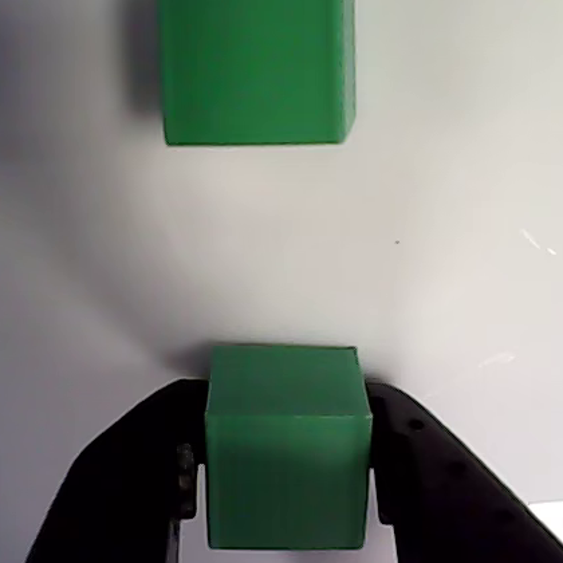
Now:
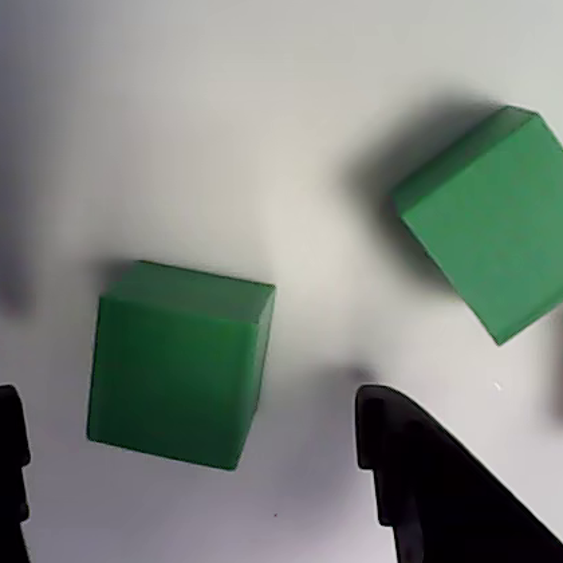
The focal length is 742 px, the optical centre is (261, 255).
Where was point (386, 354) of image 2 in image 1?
[490, 12]
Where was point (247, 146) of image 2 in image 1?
out of view
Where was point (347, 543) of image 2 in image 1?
[497, 269]
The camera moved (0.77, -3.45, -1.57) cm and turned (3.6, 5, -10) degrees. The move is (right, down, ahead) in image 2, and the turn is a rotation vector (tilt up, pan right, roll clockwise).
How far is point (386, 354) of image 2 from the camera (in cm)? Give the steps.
In image 1: (490, 12)
Lens distortion: too large to triangulate
Depth by eye ≈ 10.4 cm
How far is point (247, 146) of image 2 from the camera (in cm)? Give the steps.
In image 1: out of view, so can't triangulate
Depth by eye ≈ 10.1 cm
